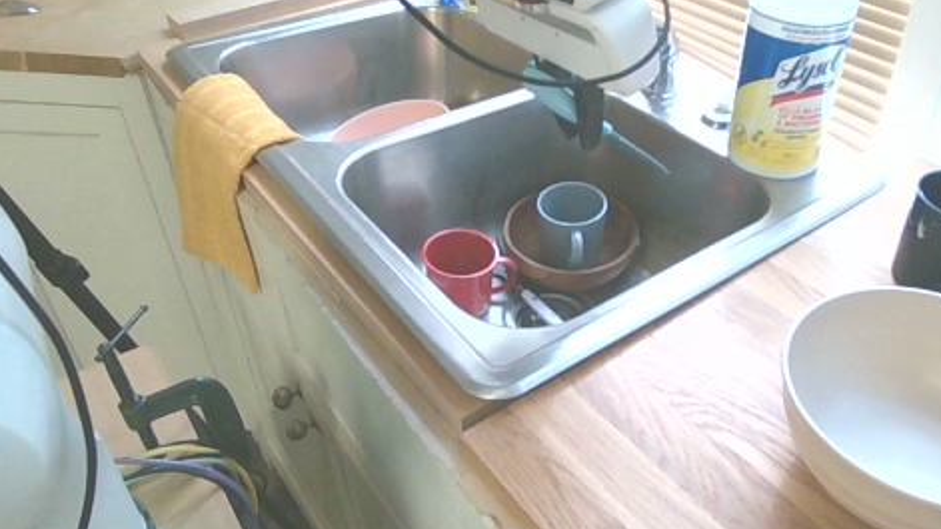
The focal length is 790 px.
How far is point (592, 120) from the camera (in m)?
0.692
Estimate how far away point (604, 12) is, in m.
0.554
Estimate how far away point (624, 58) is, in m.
0.569
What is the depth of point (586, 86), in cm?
65.7
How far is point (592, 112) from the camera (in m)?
0.685
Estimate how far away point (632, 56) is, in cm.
57.3
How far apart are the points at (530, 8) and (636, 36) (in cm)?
11.3
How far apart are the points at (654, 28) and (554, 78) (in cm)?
13.3
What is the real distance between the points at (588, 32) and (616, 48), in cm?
3.8
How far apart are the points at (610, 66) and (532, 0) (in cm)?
8.1
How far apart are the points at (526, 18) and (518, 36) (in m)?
0.032
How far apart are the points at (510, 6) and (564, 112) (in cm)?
10.6
